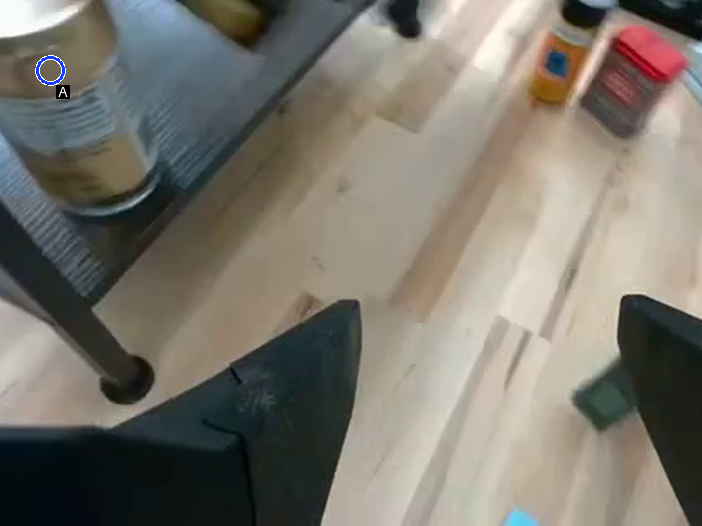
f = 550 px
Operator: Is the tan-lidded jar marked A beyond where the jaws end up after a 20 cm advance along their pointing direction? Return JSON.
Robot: {"value": false}
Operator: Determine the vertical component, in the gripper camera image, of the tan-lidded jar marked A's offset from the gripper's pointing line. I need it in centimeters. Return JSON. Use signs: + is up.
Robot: {"up_cm": 4.1}
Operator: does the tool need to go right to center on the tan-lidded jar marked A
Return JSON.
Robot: {"value": false}
